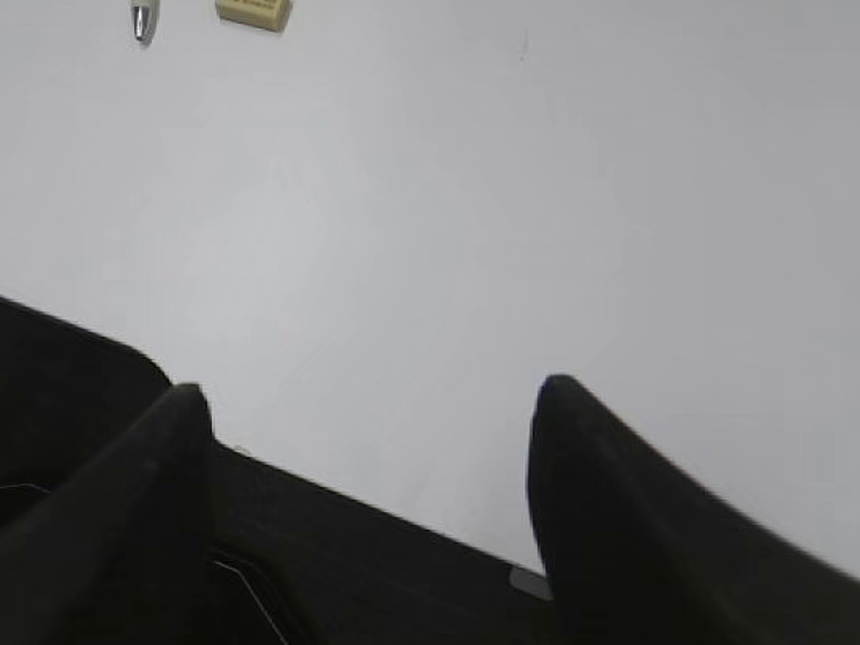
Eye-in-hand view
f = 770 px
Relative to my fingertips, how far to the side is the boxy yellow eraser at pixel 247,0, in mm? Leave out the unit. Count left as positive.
+56
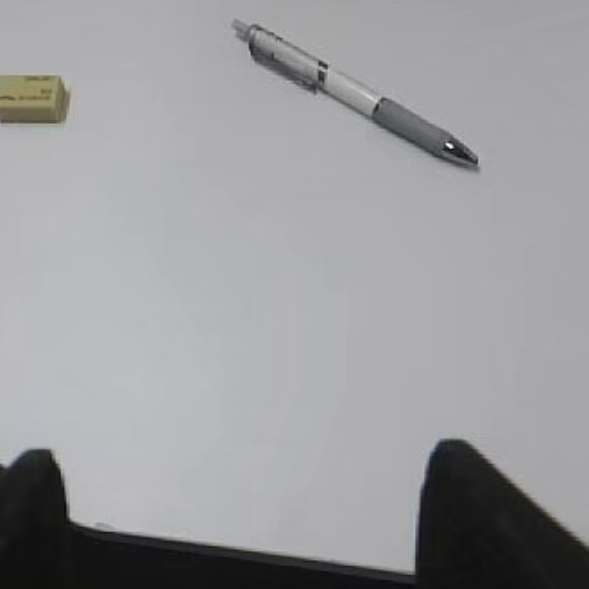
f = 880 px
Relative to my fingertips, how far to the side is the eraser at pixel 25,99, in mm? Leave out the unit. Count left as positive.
+100
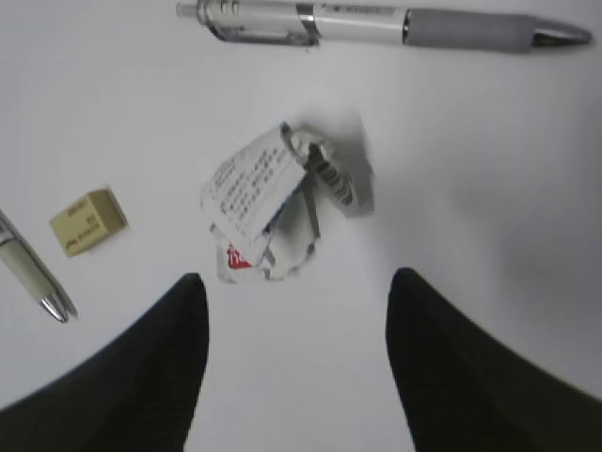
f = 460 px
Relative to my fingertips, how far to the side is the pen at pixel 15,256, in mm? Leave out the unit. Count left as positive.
+148
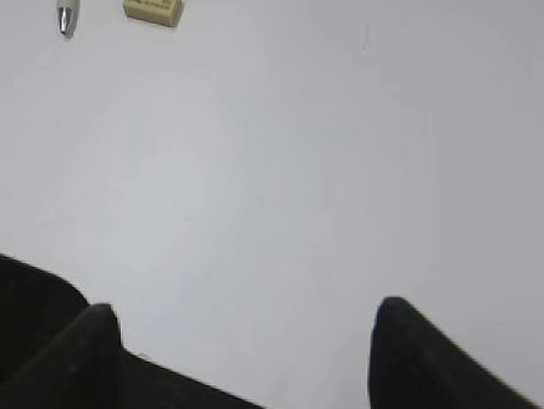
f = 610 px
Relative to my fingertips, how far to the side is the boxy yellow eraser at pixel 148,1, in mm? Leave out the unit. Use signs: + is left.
+57
